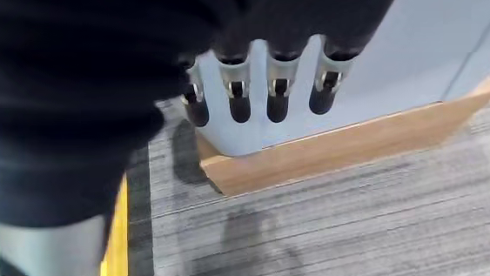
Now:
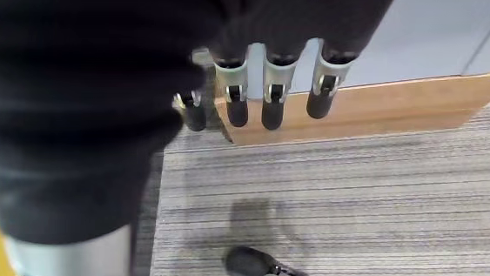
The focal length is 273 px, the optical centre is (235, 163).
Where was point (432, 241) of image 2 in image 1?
[447, 265]
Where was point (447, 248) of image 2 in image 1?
[464, 269]
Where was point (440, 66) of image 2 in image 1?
[422, 96]
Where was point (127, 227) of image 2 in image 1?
on the gripper
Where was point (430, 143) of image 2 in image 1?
[418, 162]
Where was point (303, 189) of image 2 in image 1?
[306, 232]
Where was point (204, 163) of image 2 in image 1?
[197, 221]
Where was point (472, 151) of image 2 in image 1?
[460, 164]
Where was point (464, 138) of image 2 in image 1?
[449, 152]
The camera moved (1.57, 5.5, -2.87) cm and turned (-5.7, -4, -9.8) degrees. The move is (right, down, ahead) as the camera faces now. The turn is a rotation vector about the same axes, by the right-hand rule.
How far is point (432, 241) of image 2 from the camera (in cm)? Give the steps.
In image 1: (447, 265)
Lens distortion: small
Corrected for the turn = (447, 265) rotated by (5.7, 4, 9.8) degrees = (451, 276)
Shift in y = 276 - 241 = 35 px
Pixels from centre = 276 - 163 = 113 px
Depth = (focal length · move down - pixels from centre · move ahead) / shift = (273 · 5.5 - 113 · (-2.87)) / 35 = (1501.5 - (-324.31)) / 35 = 1825.81 / 35 = 52.2 cm
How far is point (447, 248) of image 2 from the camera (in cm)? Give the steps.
In image 1: (464, 269)
Lens distortion: small
Corrected for the turn = (464, 269) rotated by (5.7, 4, 9.8) degrees = (468, 283)
Shift in y = 283 - 248 = 35 px
Pixels from centre = 283 - 163 = 120 px
Depth = (focal length · move down - pixels from centre · move ahead) / shift = (273 · 5.5 - 120 · (-2.87)) / 35 = (1501.5 - (-344.4)) / 35 = 1845.9 / 35 = 52.7 cm
